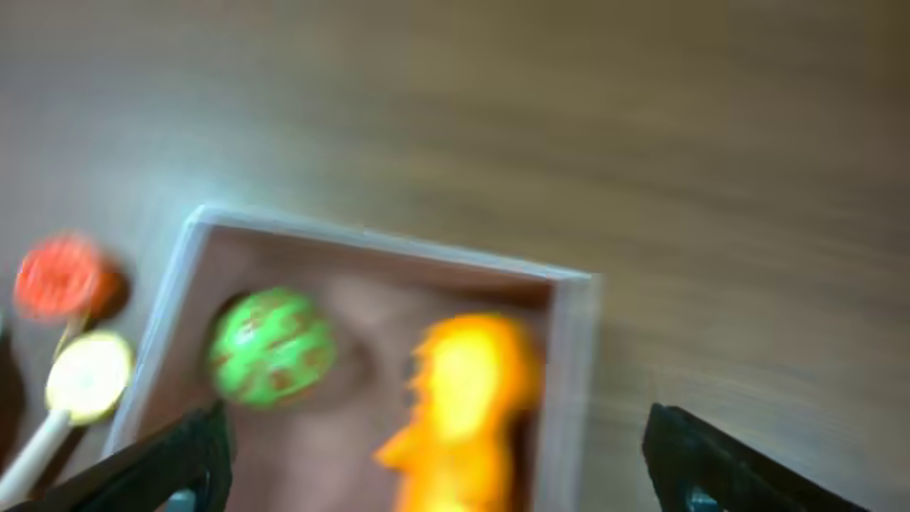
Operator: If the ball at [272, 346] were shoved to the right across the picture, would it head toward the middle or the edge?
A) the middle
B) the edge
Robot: A) the middle
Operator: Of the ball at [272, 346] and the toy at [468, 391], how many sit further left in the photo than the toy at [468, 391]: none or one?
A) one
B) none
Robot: A) one
